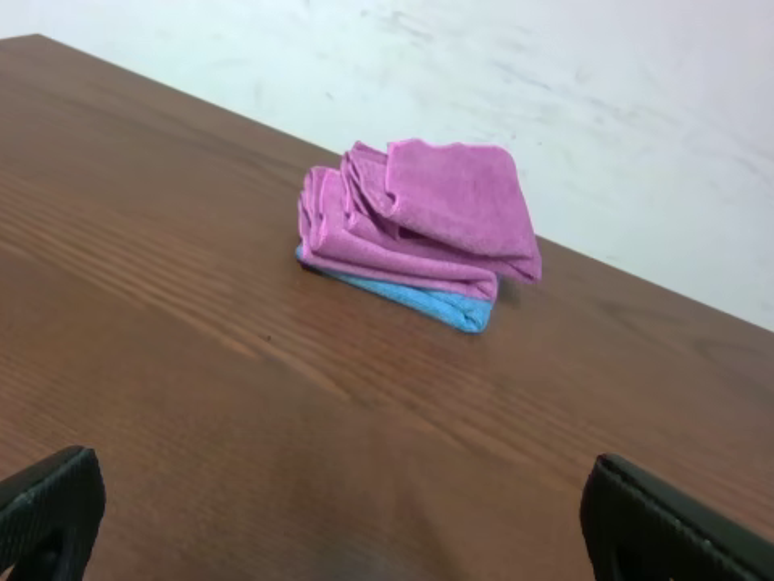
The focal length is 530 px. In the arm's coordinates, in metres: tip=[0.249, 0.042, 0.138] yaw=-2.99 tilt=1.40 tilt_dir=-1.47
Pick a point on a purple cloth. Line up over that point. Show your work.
Purple cloth: at (337, 250)
Spot straight below the gripper: below the image
Gap right in the image ≈ 0.033 m
Gap up in the image ≈ 0.275 m
Image right, in the arm's axes = (cos(yaw), sin(yaw)) = (cos(-2.99), sin(-2.99)) = (-0.989, -0.151)
Image up, in the arm's axes = (-sin(yaw), cos(yaw)) = (0.151, -0.989)
Move = gap right × image right + gap up × image up = 0.033 × (-0.989, -0.151) + 0.275 × (0.151, -0.989) = (0.009, -0.277) m
New position = tip + move = (0.249, 0.042) + (0.009, -0.277) = (0.258, -0.235) m
Length of the move = √(0.009² + (-0.277)²) = 0.277 m
Lined up before moving (within 0.02 m)? 0.277 ≥ 0.02, so no
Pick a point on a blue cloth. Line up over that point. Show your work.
Blue cloth: at (461, 312)
Spot straight below the gripper: below the image
Gap right in the image ≈ 0.137 m
Gap up in the image ≈ 0.259 m
Image right, in the arm's axes = (cos(yaw), sin(yaw)) = (cos(-2.99), sin(-2.99)) = (-0.989, -0.151)
Image up, in the arm's axes = (-sin(yaw), cos(yaw)) = (0.151, -0.989)
Move = gap right × image right + gap up × image up = 0.137 × (-0.989, -0.151) + 0.259 × (0.151, -0.989) = (-0.096, -0.277) m
New position = tip + move = (0.249, 0.042) + (-0.096, -0.277) = (0.153, -0.235) m
Length of the move = √((-0.096)² + (-0.277)²) = 0.293 m
Lined up before moving (within 0.02 m)? 0.293 ≥ 0.02, so no
